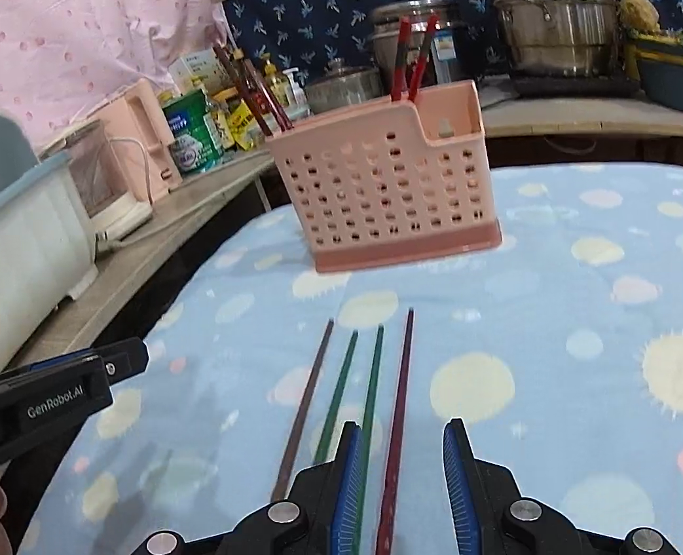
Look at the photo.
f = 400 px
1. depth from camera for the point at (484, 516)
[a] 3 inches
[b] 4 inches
[a] 3 inches
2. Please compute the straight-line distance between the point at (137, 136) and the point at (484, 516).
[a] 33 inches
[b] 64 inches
[a] 33 inches
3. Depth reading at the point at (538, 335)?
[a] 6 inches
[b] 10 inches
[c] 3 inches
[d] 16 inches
[b] 10 inches
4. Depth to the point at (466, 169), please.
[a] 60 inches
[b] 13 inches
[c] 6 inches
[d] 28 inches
[b] 13 inches
